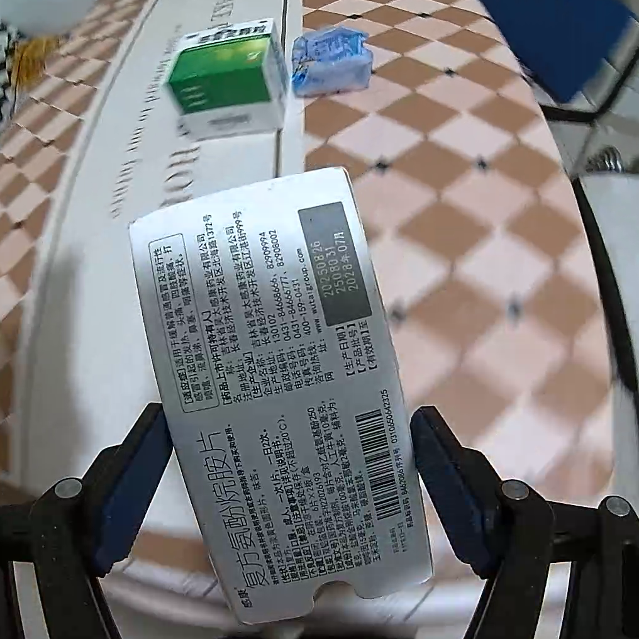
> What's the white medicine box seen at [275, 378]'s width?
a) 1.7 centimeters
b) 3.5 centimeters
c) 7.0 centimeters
c
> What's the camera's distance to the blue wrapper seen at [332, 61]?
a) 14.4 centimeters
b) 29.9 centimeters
b
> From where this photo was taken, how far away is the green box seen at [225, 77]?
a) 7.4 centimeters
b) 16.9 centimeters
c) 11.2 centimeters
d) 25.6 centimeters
d
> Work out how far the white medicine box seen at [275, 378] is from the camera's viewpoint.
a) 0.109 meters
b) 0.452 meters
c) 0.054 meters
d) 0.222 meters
a
